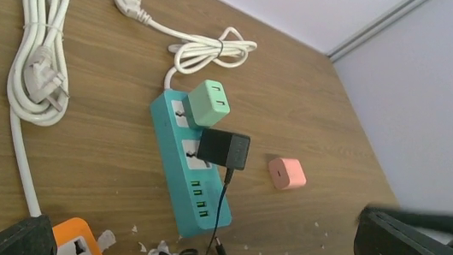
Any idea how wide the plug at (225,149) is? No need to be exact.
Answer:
3 centimetres.
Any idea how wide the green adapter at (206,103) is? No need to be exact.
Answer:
5 centimetres.
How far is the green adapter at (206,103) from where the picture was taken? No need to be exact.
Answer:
35 centimetres.
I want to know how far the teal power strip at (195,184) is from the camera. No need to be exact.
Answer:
34 centimetres.
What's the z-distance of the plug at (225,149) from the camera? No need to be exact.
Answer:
32 centimetres.
